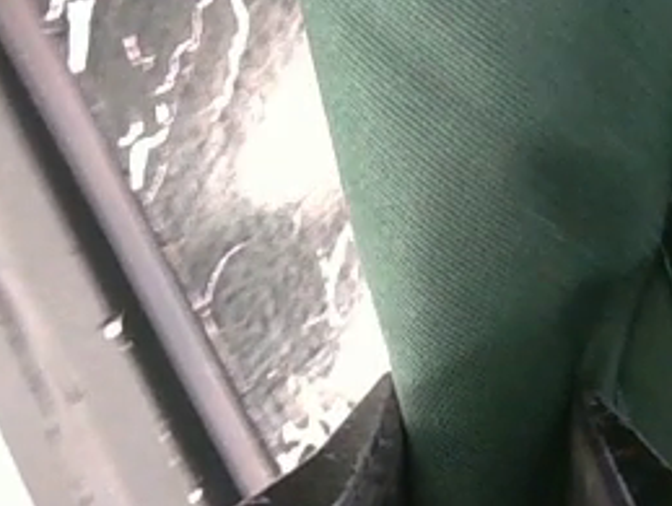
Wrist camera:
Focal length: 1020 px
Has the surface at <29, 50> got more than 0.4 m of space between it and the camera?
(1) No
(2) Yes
(1)
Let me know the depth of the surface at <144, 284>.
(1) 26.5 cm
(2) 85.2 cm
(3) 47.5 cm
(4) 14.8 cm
(1)
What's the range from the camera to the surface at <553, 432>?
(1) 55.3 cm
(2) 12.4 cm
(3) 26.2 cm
(2)
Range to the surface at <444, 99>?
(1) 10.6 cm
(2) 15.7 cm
(1)
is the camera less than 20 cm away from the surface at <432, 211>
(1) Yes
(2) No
(1)
